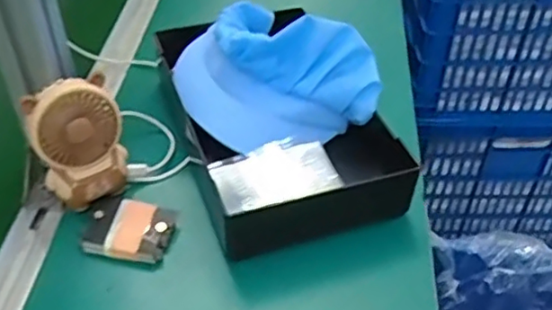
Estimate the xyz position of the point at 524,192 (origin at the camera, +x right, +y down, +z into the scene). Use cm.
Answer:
(55.8, 8.5, 140.0)

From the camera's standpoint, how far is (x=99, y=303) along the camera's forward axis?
471 mm

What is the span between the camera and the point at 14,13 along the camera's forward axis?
0.460 meters

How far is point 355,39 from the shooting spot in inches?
22.84

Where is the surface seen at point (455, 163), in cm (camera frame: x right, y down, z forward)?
(38.2, 1.7, 132.8)

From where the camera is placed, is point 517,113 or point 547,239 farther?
point 547,239

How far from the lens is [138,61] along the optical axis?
0.687m

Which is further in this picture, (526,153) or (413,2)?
(526,153)

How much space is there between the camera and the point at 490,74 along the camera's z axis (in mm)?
1160

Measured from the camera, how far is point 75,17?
3.159 feet

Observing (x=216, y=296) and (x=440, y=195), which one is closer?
(x=216, y=296)

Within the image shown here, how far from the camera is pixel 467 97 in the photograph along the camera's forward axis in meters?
1.202

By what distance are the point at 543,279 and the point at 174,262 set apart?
0.434 m

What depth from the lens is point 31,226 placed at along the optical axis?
1.732 feet

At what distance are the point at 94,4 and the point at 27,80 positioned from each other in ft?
1.682

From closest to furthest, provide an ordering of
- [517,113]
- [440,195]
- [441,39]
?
[441,39], [517,113], [440,195]

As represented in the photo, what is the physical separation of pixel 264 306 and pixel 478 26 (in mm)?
765

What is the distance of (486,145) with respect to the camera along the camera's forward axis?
4.252 feet

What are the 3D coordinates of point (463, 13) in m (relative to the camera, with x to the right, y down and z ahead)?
(0.317, -0.240, 1.052)

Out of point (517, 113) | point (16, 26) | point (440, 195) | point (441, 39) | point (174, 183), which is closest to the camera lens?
point (16, 26)

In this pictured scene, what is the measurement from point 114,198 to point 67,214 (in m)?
0.041

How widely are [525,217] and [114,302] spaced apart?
120.5 centimetres

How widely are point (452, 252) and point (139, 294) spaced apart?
0.410m
